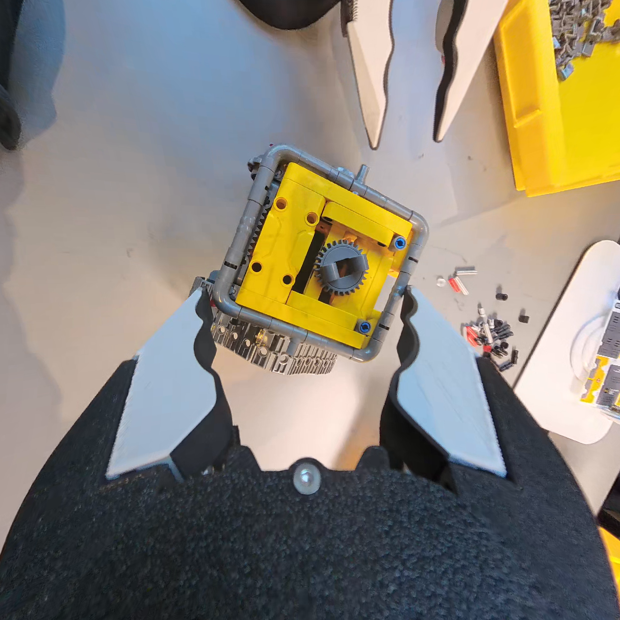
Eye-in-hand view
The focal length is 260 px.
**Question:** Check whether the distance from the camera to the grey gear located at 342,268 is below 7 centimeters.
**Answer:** No.

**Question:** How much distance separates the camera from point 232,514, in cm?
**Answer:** 5 centimeters.

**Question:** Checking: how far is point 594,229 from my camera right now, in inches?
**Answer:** 11 inches.

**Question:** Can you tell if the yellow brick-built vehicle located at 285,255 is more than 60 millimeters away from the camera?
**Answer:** Yes.

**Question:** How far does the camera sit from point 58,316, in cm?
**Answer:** 21 centimeters.

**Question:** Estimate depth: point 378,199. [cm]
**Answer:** 14 centimeters.

